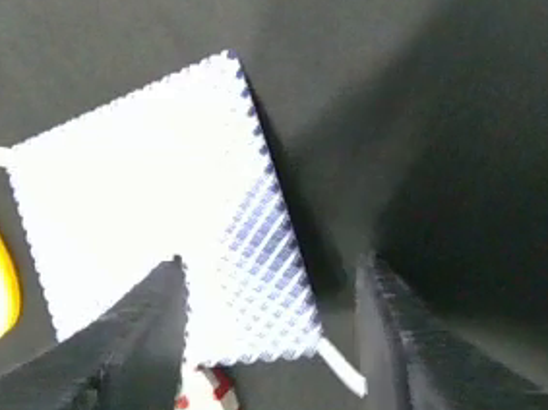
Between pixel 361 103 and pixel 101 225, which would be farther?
pixel 101 225

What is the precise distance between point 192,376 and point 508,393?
0.115 meters

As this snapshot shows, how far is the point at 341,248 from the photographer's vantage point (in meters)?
0.154

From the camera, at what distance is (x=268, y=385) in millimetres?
182

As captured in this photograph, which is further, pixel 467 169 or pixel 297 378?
pixel 297 378

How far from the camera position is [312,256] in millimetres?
159

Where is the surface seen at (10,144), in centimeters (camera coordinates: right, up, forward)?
(-7.0, 1.6, 20.4)

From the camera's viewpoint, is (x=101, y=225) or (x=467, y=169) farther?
(x=101, y=225)

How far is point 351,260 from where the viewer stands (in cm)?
15.4

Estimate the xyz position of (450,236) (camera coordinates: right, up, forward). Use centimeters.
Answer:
(3.2, -0.6, 13.9)

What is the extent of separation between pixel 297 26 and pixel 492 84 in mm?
38

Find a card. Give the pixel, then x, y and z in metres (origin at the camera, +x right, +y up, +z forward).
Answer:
[153, 194], at (-0.027, 0.003, 0.176)

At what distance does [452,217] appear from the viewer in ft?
0.451

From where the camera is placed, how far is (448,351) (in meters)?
0.099

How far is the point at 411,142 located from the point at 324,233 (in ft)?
0.096

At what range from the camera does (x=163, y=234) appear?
7.03 inches

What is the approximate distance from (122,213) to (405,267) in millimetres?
73

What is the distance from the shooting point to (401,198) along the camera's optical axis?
0.142m
